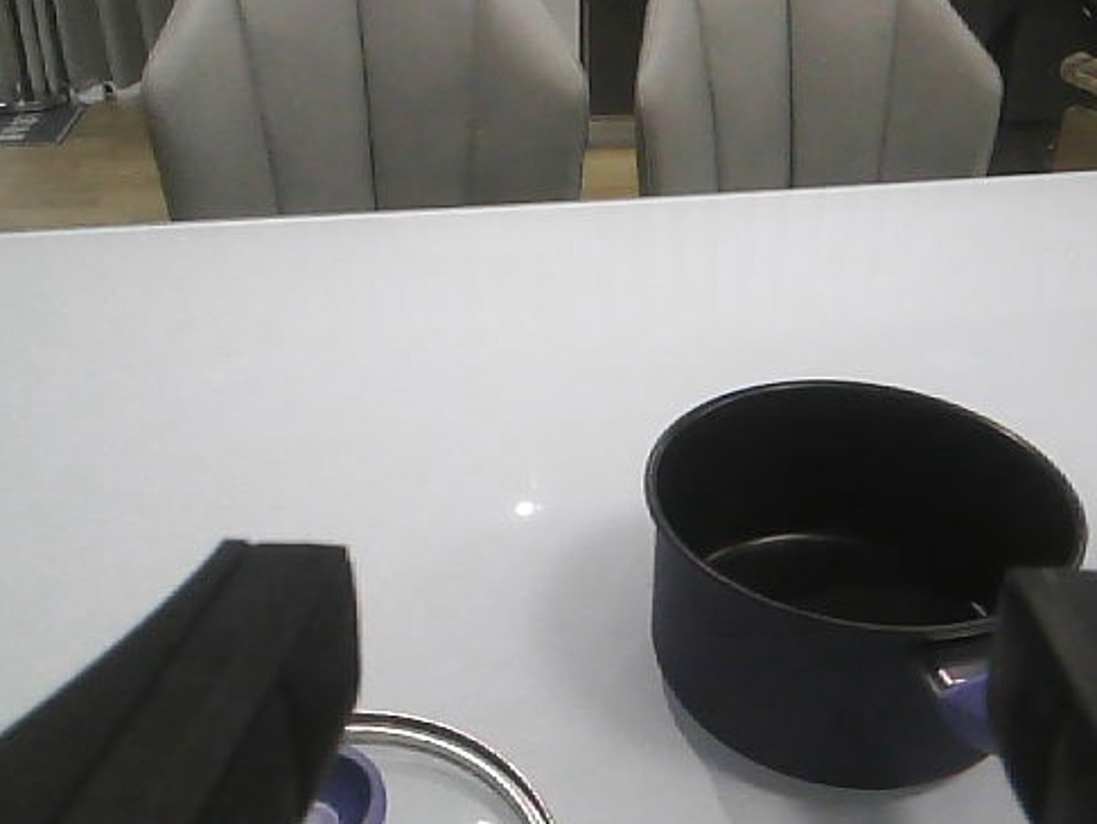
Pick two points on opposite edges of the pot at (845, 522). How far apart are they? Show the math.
Real size ≈ 17.2 cm
Opposite edges: (744, 753), (920, 396)
Size in pixels = √((920 - 744)² + (753 - 396)²) = 398 px
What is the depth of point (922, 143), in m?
1.305
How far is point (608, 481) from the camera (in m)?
0.584
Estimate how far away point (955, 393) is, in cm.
69.2
